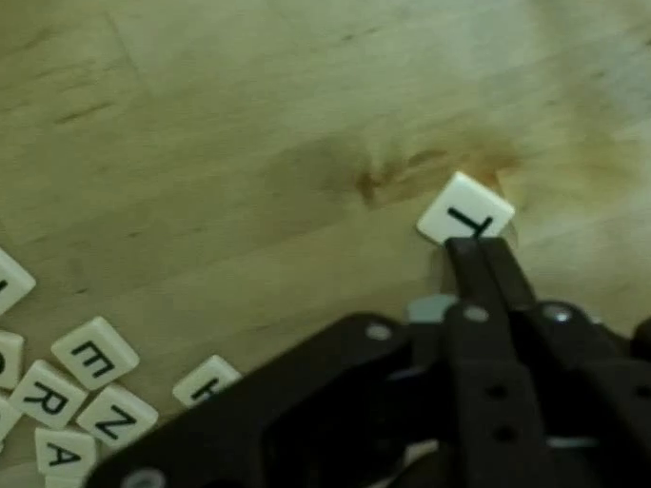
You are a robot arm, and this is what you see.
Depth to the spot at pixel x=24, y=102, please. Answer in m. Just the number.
0.177
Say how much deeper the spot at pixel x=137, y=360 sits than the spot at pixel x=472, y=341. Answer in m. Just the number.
0.092
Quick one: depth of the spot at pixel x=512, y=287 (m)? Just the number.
0.140
